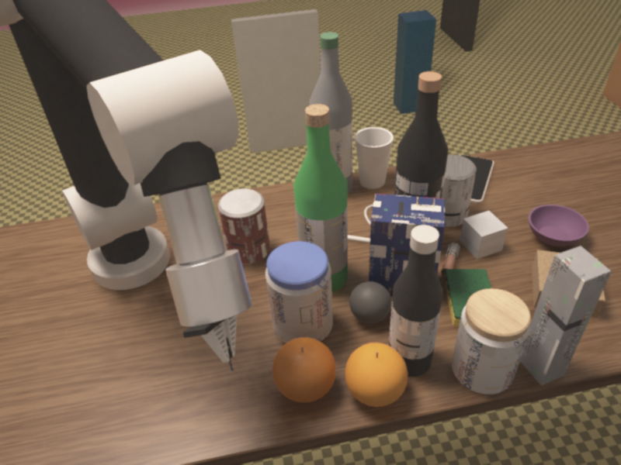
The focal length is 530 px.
Prompt: How far into the scene is the box at column 563, row 313, counting from the camera?
1. 24.2 inches 2. 38.4 inches
Response: 1.

Prompt: the depth at pixel column 300, row 227?
1. 30.3 inches 2. 14.3 inches
Response: 1.

Prompt: Tell me which of pixel column 116, row 450 and pixel column 129, row 132 sits nearer to the lens.
1. pixel column 129, row 132 2. pixel column 116, row 450
Response: 1.

